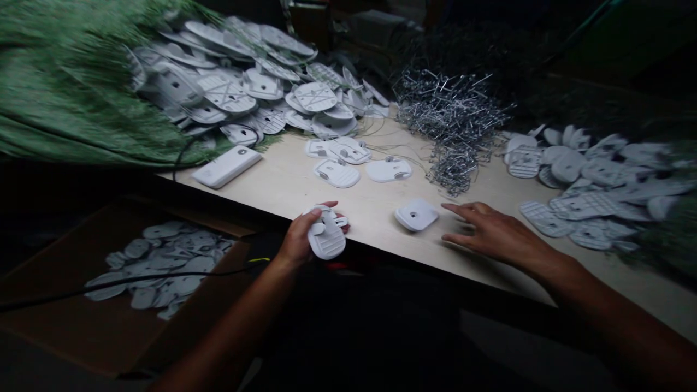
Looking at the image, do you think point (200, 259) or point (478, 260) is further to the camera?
point (200, 259)

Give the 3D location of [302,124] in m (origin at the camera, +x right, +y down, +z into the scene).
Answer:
(-0.121, -0.256, 0.481)

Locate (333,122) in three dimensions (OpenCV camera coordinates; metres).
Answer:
(-0.038, -0.268, 0.482)

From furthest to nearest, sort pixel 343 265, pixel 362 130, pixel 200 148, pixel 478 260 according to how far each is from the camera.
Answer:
pixel 343 265
pixel 362 130
pixel 200 148
pixel 478 260

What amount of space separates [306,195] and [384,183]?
0.651ft

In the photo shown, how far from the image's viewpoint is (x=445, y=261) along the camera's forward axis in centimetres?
34.9

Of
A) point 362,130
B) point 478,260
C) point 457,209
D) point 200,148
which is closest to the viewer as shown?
point 457,209

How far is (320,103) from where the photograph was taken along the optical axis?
1.427ft

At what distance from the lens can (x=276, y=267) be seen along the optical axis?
27.0 centimetres

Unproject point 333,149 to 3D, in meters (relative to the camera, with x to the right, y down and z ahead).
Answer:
(-0.039, -0.168, 0.481)

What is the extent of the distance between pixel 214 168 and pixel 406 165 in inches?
18.29

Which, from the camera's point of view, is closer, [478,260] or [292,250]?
[292,250]

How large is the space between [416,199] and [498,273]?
0.859ft

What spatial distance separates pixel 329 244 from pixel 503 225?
27.4 cm

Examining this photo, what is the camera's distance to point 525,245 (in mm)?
214

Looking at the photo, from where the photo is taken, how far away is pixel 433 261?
0.349 m

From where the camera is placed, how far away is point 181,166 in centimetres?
43.4

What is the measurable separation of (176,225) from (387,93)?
51.20 inches

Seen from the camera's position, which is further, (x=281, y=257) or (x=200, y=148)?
(x=200, y=148)

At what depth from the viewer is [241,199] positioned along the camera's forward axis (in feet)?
1.400

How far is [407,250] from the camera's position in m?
0.359

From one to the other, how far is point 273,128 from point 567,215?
81.2cm

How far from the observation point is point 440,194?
42.6 cm
